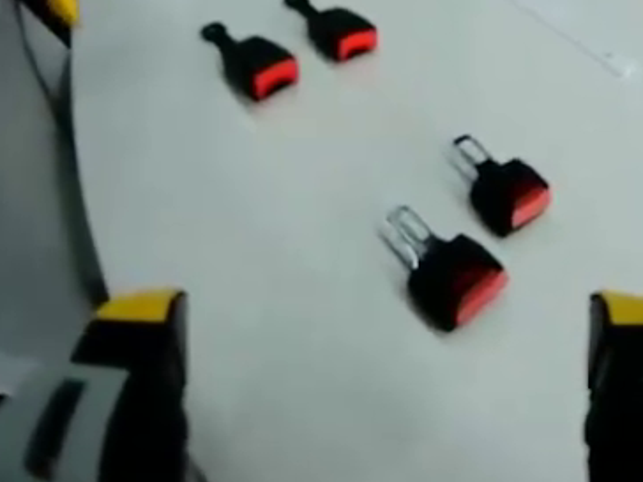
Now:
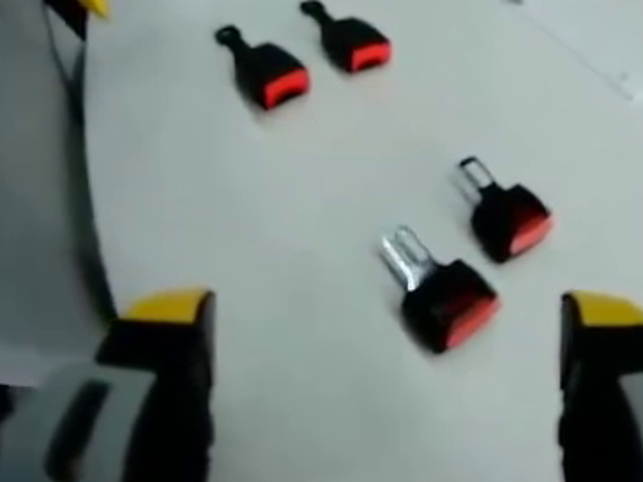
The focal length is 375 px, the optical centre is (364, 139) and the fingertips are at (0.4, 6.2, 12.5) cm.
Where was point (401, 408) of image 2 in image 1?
[414, 391]
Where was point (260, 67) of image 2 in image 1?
[249, 60]
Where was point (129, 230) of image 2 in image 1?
[121, 228]
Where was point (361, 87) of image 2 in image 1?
[350, 74]
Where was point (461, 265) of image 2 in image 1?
[464, 240]
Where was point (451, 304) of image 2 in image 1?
[457, 281]
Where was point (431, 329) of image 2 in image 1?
[439, 308]
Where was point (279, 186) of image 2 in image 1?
[274, 174]
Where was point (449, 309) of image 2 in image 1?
[456, 287]
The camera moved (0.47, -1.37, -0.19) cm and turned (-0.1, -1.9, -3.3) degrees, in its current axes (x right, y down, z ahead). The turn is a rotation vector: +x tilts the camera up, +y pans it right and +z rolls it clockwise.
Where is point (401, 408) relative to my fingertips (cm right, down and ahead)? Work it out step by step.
Same point in image 1: (414, 391)
Lens distortion: too large to triangulate
Depth by eye ≈ 18.4 cm
Right of the camera ≈ 2.3 cm
Down from the camera ≈ 16.4 cm
From the fingertips = (right, down, depth) − fingertips = (2.3, 16.4, 18.4) − (0.4, 6.2, 12.5) = (1.9, 10.2, 5.9) cm
Between the fingers? no
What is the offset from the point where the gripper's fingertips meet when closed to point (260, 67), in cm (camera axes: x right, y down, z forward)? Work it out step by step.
Same point in image 1: (249, 60)
Lens distortion: too large to triangulate
Depth by eye ≈ 32.4 cm
Right of the camera ≈ -9.3 cm
Down from the camera ≈ -6.4 cm
From the fingertips = (right, down, depth) − fingertips = (-9.3, -6.4, 32.4) − (0.4, 6.2, 12.5) = (-9.7, -12.6, 19.9) cm
Between the fingers? no
